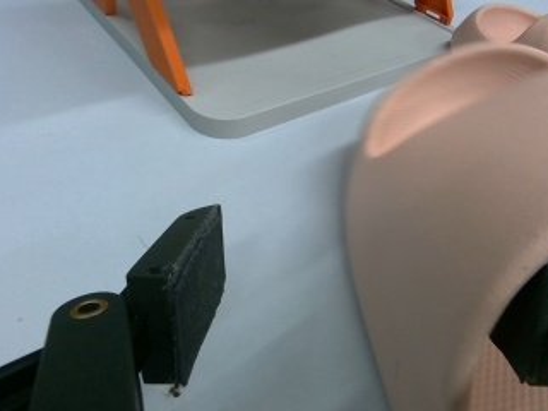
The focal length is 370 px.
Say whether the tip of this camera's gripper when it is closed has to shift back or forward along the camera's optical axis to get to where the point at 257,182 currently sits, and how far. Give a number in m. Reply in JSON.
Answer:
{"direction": "forward", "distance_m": 0.066}

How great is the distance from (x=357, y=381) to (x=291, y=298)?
0.036m

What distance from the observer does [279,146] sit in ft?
0.643

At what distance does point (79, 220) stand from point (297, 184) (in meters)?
0.093

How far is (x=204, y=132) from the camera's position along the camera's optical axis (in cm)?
19.7

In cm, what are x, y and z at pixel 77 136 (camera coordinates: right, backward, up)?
(-9.6, -19.1, 3.4)

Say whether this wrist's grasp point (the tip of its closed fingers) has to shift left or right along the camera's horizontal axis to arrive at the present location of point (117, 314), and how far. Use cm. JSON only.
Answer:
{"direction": "left", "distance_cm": 4.6}

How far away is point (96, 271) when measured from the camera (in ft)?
0.467

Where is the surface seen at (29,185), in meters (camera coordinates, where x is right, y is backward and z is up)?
(-0.104, -0.168, 0.008)

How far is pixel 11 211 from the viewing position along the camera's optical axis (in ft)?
0.520

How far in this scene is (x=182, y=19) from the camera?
0.267 metres

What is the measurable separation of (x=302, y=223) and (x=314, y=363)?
6.0 centimetres

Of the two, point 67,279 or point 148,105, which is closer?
point 67,279

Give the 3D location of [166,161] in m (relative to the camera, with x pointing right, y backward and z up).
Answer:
(-0.051, -0.183, 0.021)

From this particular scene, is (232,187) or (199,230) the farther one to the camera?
(232,187)

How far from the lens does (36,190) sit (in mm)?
167

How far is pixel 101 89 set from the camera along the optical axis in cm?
21.9

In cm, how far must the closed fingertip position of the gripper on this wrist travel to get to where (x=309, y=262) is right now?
4.1

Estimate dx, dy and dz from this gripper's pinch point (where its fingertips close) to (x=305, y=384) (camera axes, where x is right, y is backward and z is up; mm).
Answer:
(-9, -7, -50)

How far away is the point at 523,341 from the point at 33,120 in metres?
0.224

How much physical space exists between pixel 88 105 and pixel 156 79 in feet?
0.127

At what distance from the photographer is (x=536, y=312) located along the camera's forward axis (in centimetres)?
6.6

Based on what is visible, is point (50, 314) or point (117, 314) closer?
point (117, 314)

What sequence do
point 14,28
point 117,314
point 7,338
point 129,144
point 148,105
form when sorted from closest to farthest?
point 117,314 → point 7,338 → point 129,144 → point 148,105 → point 14,28

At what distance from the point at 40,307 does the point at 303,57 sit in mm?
202

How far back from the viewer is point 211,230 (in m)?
0.091

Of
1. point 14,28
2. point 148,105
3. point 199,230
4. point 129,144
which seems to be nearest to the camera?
point 199,230
